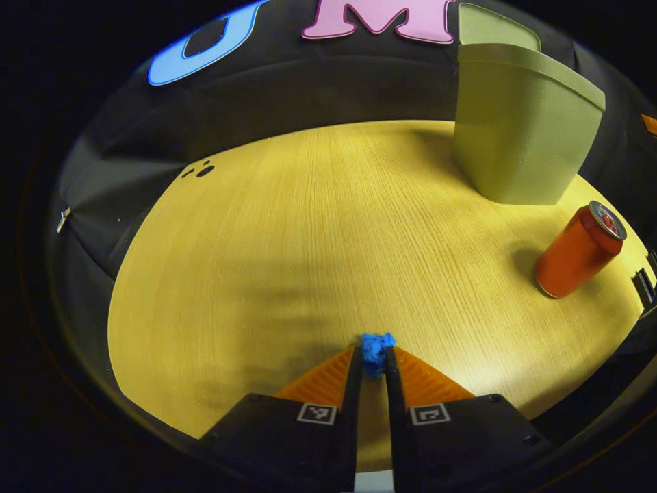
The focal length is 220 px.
Estimate how far from the lens the pale green garbage bin at column 520, row 130 is.
A) 5.5 in
B) 9.7 in
A
Estimate how far from the lens the wooden desktop at column 315, row 233 is.
A) 9.9 in
B) 5.9 in
C) 3.6 in
A
Estimate how far from the lens the blue crumpled paper at column 377, row 346 is.
A) 2.8 in
B) 5.2 in
C) 0.8 in
D) 1.5 in
B
Estimate how far from the lens pixel column 399, row 161 is.
A) 13.3 in
B) 30.4 in
C) 8.8 in
D) 20.1 in
A
Estimate how far from the lens pixel column 486, row 181 is.
A) 14.2 in
B) 9.2 in
B
Estimate how far from the lens pixel column 552, row 271 is.
A) 10.4 in
B) 5.0 in
C) 22.0 in
D) 46.4 in
B
quick q: pixel column 421, row 134 farther from cam than pixel column 473, row 275?
A) No
B) Yes
B
